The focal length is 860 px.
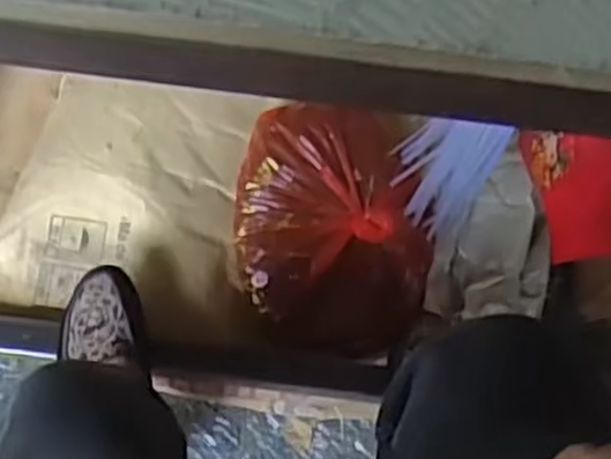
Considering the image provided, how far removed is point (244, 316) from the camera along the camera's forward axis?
98.3 cm

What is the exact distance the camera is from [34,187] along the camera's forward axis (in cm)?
101.9

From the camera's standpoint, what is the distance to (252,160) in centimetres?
101.9

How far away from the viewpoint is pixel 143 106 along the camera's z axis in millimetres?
1041

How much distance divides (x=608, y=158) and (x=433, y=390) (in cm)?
29.5

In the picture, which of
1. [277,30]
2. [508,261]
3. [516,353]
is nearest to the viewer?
[277,30]

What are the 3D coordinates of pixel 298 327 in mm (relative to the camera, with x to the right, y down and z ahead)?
(-8, 112, 983)

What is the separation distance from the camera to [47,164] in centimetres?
102.1

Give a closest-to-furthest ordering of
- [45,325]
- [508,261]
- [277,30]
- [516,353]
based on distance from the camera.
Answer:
1. [277,30]
2. [516,353]
3. [45,325]
4. [508,261]

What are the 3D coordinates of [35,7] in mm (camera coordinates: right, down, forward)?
(-97, -80, 305)

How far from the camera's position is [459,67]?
313mm

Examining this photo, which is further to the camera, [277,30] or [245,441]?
[245,441]

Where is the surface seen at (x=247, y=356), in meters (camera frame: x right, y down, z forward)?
(-0.066, 0.146, 0.987)

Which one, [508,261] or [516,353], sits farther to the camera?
[508,261]

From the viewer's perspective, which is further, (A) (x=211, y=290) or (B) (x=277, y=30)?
(A) (x=211, y=290)

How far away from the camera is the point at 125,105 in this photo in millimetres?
1039

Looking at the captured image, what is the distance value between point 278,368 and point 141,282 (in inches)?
7.34

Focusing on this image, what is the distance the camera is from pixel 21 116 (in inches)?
45.58

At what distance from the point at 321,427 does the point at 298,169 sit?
317 millimetres

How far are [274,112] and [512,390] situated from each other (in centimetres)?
62.3

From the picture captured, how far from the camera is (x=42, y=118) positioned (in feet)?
3.805

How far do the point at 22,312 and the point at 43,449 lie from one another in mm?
564

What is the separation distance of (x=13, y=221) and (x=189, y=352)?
26.1 centimetres
